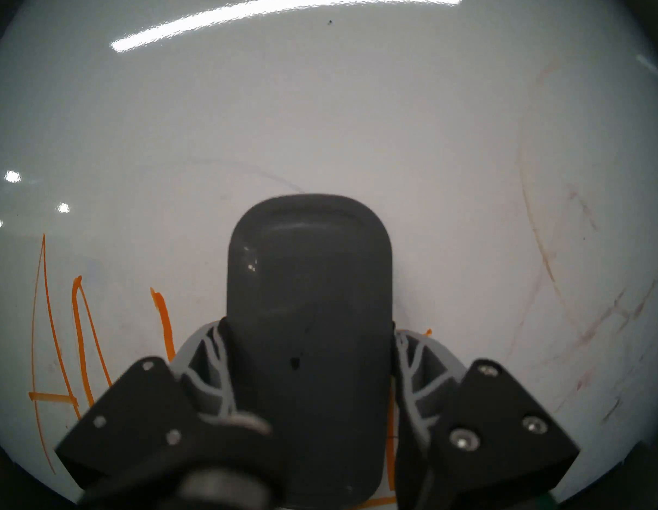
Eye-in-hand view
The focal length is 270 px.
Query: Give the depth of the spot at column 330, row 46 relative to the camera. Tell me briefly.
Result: The z-distance from the camera to the spot at column 330, row 46 is 106 millimeters.
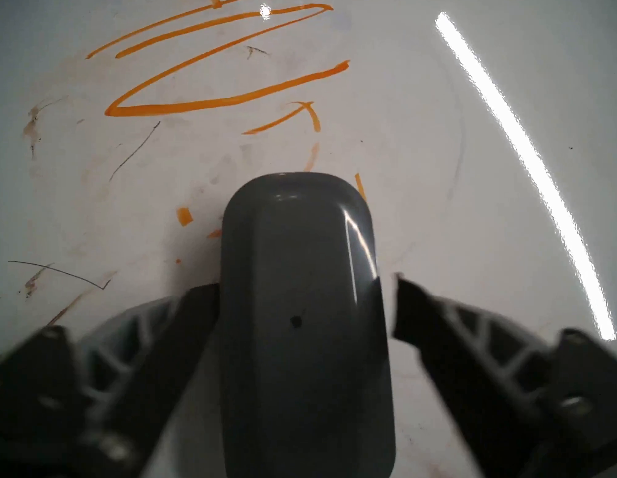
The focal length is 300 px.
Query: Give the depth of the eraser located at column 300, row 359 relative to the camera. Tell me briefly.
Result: The z-distance from the camera to the eraser located at column 300, row 359 is 96 millimeters.
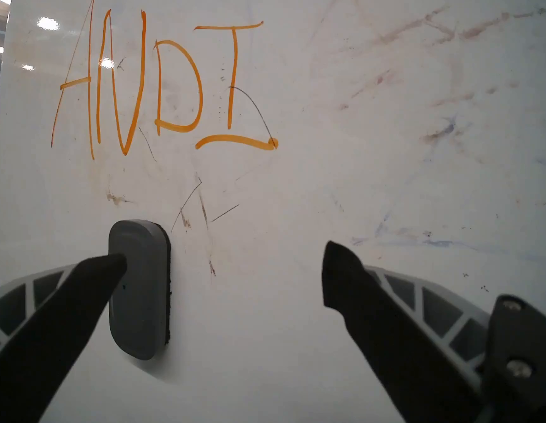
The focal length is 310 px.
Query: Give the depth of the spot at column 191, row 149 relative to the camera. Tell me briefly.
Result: The z-distance from the camera to the spot at column 191, row 149 is 241 millimeters.
